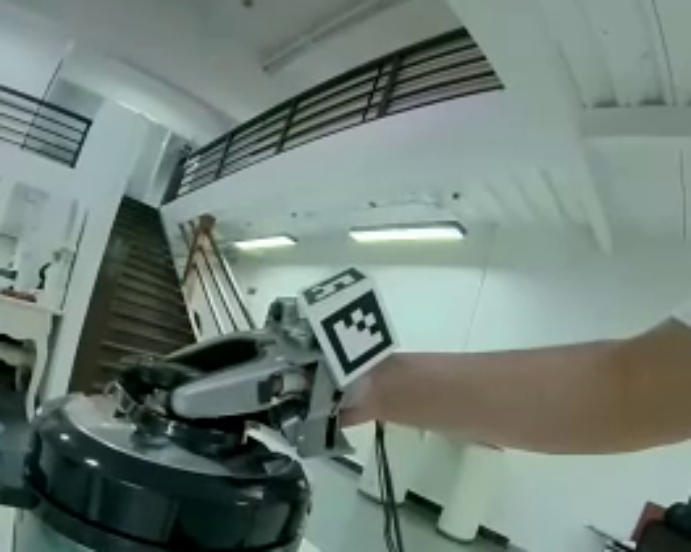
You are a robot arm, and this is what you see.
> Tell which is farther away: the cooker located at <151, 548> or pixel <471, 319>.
Pixel <471, 319>
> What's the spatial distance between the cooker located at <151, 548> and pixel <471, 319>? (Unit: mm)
3580 mm
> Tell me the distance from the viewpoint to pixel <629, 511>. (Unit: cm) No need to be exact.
211 cm
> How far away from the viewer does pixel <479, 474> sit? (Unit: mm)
2526 mm
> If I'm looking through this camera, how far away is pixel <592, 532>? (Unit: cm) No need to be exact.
217 cm
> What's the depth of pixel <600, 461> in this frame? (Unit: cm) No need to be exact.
240 cm
